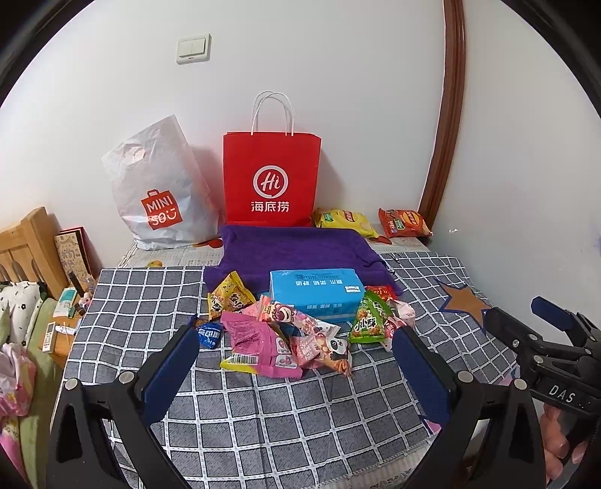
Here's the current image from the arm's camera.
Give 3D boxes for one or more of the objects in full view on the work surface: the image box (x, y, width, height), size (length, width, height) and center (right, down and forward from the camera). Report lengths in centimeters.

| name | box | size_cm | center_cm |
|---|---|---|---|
| pink snack bag | [220, 311, 83, 67] | [10.9, 8.2, 6.0] | [-5.5, 13.4, 28.4] |
| pink snack bag | [292, 333, 60, 44] | [8.1, 4.1, 5.1] | [2.7, 15.1, 27.9] |

